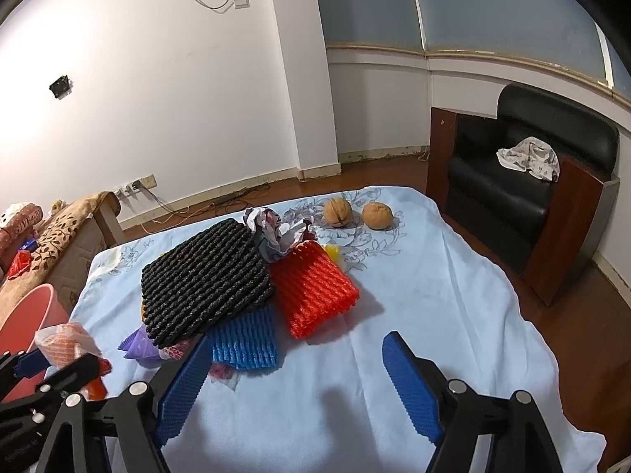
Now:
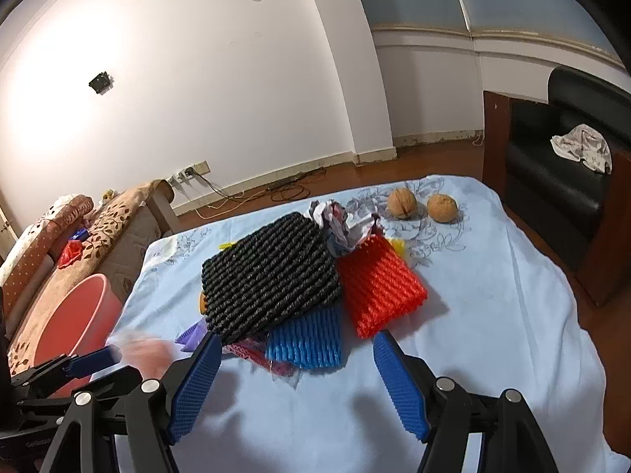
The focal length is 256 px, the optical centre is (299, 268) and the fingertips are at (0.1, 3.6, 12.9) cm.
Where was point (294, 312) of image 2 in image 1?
[227, 312]
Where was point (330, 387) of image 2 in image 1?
[269, 388]
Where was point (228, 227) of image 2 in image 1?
[170, 238]
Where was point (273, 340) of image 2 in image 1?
[209, 341]
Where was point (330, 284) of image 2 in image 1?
[261, 285]
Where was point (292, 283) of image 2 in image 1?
[224, 285]
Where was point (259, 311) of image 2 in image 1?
[194, 312]
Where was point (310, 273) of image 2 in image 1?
[242, 275]
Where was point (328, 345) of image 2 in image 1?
[263, 346]
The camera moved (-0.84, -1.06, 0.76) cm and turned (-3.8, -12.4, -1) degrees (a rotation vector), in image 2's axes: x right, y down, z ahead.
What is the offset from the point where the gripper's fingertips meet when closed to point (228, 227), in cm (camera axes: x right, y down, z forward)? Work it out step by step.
Match in image 1: (170, 238)
Lens distortion: too large to triangulate
Depth ≈ 35.8 cm
Right of the camera ≈ -10.2 cm
Down from the camera ≈ -5.9 cm
From the fingertips = (right, down, depth) - fingertips = (-10.2, -5.9, 35.8) - (0.1, 3.6, 12.9) = (-10.3, -9.5, 22.9) cm
If I closed now, would that point be between the fingertips? no
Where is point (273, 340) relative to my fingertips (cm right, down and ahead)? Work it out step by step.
Match in image 1: (209, 341)
Lens distortion: too large to triangulate
Depth ≈ 17.5 cm
Right of the camera ≈ -1.8 cm
Down from the camera ≈ 5.1 cm
From the fingertips = (right, down, depth) - fingertips = (-1.8, 5.1, 17.5) - (0.1, 3.6, 12.9) = (-1.9, 1.5, 4.6) cm
If I closed now, would that point be between the fingertips? no
